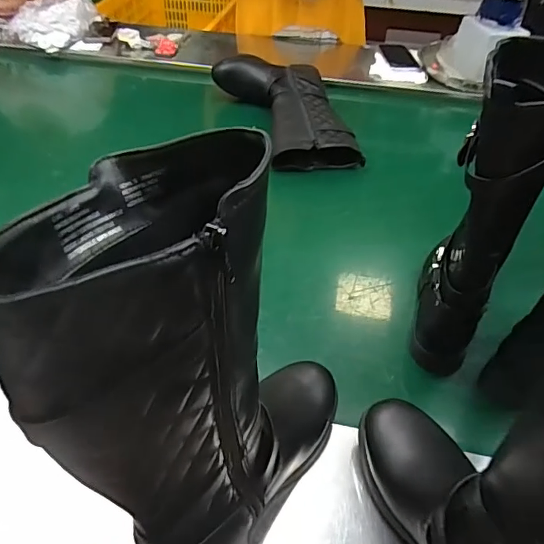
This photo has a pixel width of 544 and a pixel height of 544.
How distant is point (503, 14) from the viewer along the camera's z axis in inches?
36.95

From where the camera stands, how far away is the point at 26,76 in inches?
52.97

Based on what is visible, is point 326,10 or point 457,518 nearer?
point 457,518

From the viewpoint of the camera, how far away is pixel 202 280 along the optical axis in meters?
0.182

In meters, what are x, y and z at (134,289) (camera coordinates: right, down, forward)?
(-0.048, 0.006, 0.160)

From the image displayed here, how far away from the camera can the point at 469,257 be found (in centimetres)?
43.4

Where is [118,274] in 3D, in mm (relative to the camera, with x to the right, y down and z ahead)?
(-51, 1, 155)

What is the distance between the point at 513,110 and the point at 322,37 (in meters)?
1.041

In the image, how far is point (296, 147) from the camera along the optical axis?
0.811 meters

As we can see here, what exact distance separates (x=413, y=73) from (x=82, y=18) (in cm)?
86.2

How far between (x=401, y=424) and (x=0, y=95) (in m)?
1.607

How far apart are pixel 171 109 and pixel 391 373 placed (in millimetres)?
1105

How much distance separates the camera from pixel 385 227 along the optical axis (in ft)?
2.384

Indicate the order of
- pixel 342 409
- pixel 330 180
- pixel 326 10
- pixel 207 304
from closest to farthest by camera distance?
1. pixel 207 304
2. pixel 342 409
3. pixel 330 180
4. pixel 326 10

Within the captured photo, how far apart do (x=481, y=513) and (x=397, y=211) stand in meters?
0.527

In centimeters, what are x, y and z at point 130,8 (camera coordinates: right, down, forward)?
(-51.5, -95.7, 168.0)

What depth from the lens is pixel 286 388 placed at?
0.430 metres

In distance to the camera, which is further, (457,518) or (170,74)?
(170,74)

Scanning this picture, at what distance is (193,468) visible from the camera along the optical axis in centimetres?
27.6

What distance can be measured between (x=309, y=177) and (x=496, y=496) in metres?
0.635

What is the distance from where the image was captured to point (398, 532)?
38.1 cm

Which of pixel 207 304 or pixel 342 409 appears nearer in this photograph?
pixel 207 304

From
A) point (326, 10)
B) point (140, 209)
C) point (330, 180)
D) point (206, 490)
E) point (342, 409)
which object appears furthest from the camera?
point (326, 10)
